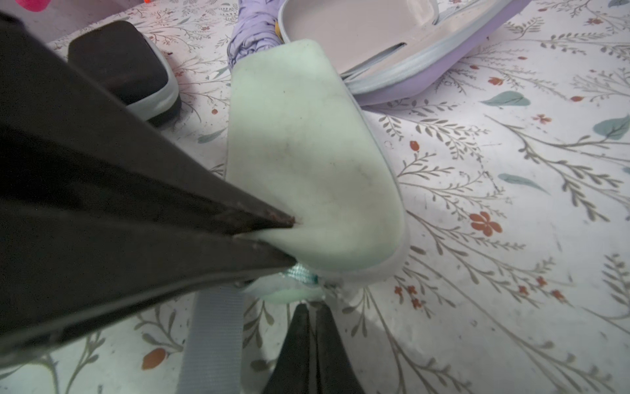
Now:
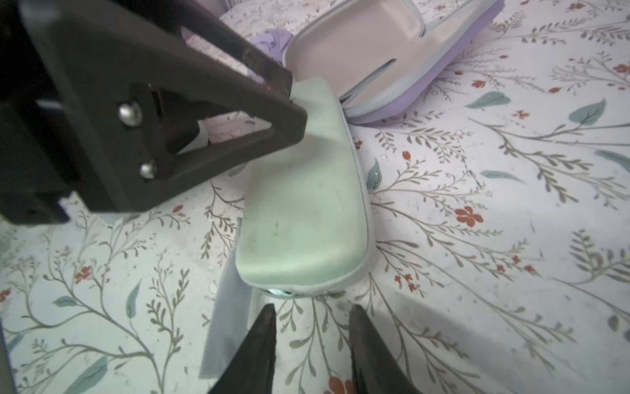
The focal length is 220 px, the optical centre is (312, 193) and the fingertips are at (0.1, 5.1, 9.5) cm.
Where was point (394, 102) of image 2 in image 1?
[408, 82]
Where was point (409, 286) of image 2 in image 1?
[412, 302]
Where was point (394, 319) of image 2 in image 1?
[392, 343]
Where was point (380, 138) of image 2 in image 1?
[385, 123]
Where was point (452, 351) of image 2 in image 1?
[465, 392]
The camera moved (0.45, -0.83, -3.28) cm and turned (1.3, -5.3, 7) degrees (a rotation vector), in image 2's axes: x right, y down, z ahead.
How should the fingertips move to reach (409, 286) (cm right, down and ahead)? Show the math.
Match in image 1: (412, 302)
Lens distortion: small
With the camera's turn undone = (412, 302) rotated by (-1.3, 5.3, -7) degrees = (453, 299)
Shift in x = 453 − 409 = 44 px
Pixels from centre = 453 − 312 = 141 px
Depth = (focal length × move right − pixels from centre × move ahead) / shift = (220 × 0.45 − 141 × (-3.28)) / 44 = (99 − (-462.48)) / 44 = 561.48 / 44 = 12.8 cm
Right of the camera ≈ 5.7 cm
Down from the camera ≈ 5.1 cm
From the fingertips = (right, down, depth) − fingertips = (5.7, 5.1, 12.8) − (0.1, 5.1, 9.5) = (5.6, 0.0, 3.3) cm
Between the fingers? no
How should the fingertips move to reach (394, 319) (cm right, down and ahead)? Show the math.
Match in image 1: (392, 343)
Lens distortion: small
With the camera's turn undone = (392, 343) rotated by (-1.3, 5.3, -7) degrees = (437, 344)
Shift in x = 437 − 394 = 43 px
Pixels from centre = 437 − 312 = 125 px
Depth = (focal length × move right − pixels from centre × move ahead) / shift = (220 × 0.45 − 125 × (-3.28)) / 43 = (99 − (-410)) / 43 = 509 / 43 = 11.8 cm
Right of the camera ≈ 4.4 cm
Down from the camera ≈ 6.3 cm
From the fingertips = (right, down, depth) − fingertips = (4.4, 6.3, 11.8) − (0.1, 5.1, 9.5) = (4.3, 1.2, 2.3) cm
Between the fingers? no
